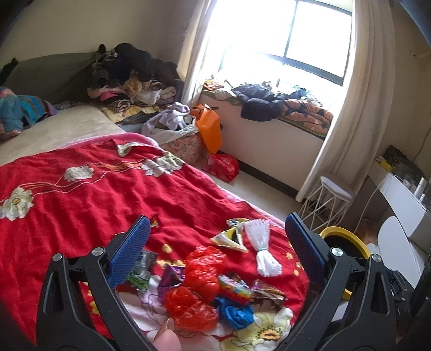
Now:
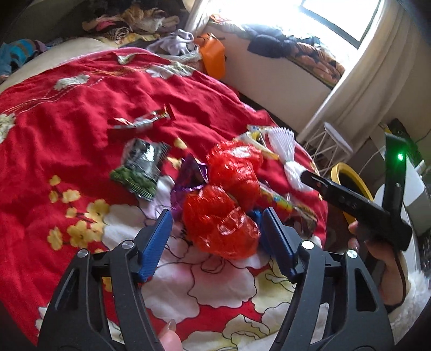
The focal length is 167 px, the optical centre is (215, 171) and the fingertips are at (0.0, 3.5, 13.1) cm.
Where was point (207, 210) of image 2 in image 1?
[178, 302]
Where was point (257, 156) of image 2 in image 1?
[220, 261]
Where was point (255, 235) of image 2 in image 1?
[211, 318]
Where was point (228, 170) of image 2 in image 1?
[193, 276]
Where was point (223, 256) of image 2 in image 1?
[189, 329]
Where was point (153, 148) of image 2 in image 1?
[145, 256]
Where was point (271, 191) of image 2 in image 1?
[234, 283]
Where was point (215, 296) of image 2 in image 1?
out of view
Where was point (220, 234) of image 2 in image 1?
[185, 317]
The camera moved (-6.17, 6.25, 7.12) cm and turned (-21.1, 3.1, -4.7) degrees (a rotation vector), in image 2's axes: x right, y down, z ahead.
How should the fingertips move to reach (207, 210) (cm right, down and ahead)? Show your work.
In image 1: (178, 302)
Lens distortion: too large to triangulate
Estimated depth ≈ 13.5 cm
Right of the camera = (x - centre x) · depth / focal length = (207 - 215) · 13.5 / 167 = -0.6 cm
Down from the camera = (y - centre y) · depth / focal length = (210 - 171) · 13.5 / 167 = 3.2 cm
From the fingertips = (right, down, depth) - fingertips = (-0.6, 3.2, 13.5) - (0.0, 3.5, 13.1) = (-0.6, -0.3, 0.4) cm
Is that point where the fingertips would close? maybe
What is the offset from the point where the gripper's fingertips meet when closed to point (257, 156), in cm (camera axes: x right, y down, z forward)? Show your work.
In image 1: (220, 261)
Lens distortion: significant, but it mostly cancels in the depth
With the camera's turn undone = (220, 261) rotated by (21.1, -3.1, 4.7) degrees = (207, 192)
Parallax in x = 207 - 257 = -50 px
Pixels from centre = 207 - 215 = -8 px
Depth = (focal length · move right - pixels from centre · move ahead) / parallax = (167 · (-6.17) - (-8) · 7.12) / (-50) = (-1030.39 - (-56.96)) / (-50) = -973.43 / (-50) = 19.5 cm
Right of the camera ≈ 5.0 cm
Down from the camera ≈ -1.9 cm
From the fingertips = (right, down, depth) - fingertips = (5.0, -1.9, 19.5) - (0.0, 3.5, 13.1) = (5.0, -5.4, 6.4) cm
Is that point where the fingertips would close? no
